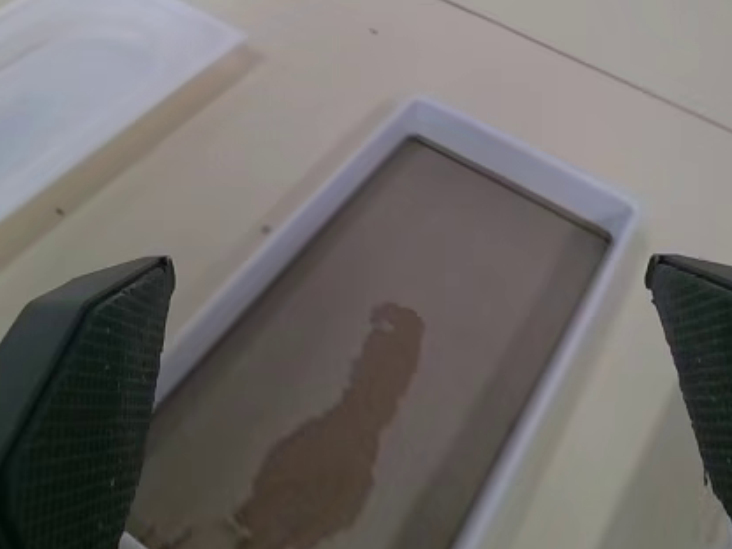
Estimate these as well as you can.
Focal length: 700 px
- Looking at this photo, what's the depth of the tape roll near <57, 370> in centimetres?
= no tape roll visible
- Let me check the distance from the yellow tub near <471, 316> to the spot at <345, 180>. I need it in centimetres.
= not in frame
- Depth check: is the spot at <539, 182> in front of the spot at <683, 356> from the camera's point of view?
= no
- Estimate the distance between the camera and the spot at <294, 490>. I need it in centimetres.
= 17.6
- Based on this photo, what's the distance between the box near <379, 389> and the spot at <521, 60> in centimetres?
= 16.5
